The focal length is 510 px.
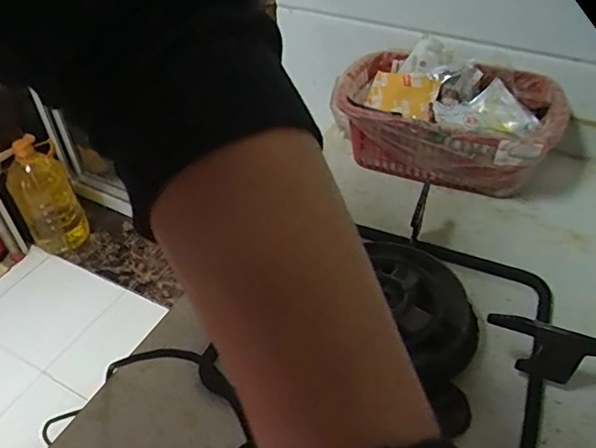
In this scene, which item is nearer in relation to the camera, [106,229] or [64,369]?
[64,369]

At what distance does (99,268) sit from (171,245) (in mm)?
1427

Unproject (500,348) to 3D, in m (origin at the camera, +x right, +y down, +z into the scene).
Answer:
(0.152, 0.093, 0.384)

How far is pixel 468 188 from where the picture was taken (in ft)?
1.69

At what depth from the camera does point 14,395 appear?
1237 millimetres

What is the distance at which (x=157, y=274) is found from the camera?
57.81 inches

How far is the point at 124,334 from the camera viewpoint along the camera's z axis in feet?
4.35

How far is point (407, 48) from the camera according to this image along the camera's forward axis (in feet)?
1.99

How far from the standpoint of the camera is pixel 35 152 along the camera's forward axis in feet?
4.54

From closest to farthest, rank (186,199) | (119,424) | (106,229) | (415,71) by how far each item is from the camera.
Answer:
(186,199)
(119,424)
(415,71)
(106,229)

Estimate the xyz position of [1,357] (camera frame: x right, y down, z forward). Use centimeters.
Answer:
(-74.6, 33.6, 128.8)

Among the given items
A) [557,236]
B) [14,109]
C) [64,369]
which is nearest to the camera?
[557,236]

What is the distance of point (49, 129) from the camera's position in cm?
161.6

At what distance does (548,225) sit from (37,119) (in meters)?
1.48

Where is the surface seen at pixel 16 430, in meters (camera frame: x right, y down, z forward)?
(-0.656, 0.480, 1.192)

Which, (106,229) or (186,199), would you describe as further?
(106,229)

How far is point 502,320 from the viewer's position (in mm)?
343

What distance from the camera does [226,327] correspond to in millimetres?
180

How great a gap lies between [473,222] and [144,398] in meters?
0.33

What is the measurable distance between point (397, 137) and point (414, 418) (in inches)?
14.41

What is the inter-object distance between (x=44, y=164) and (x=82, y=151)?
0.25 m

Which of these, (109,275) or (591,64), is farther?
(109,275)

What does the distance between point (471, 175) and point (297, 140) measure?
36.1 centimetres
